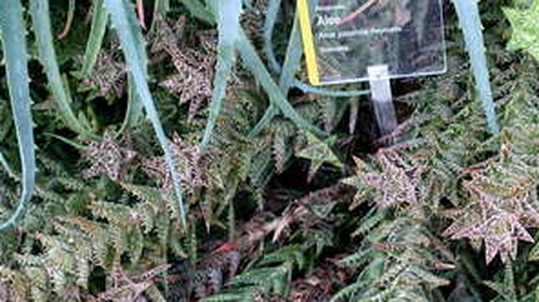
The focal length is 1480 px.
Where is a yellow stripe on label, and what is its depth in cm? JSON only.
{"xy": [308, 39], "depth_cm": 110.1}
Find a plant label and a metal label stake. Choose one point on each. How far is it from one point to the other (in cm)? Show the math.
Plant label: at (372, 33), depth: about 111.8 cm
Metal label stake: at (383, 102), depth: about 114.9 cm
Gap in the image plane: about 4.9 cm
Depth gap = 114.9 - 111.8 = 3.1 cm
Straight-line distance = sqrt(gap in the image plane^2 + depth gap^2) = sqrt(4.9^2 + 3.1^2) = 5.8 cm
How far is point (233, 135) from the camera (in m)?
1.127
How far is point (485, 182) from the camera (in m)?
1.019
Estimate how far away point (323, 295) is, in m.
1.132
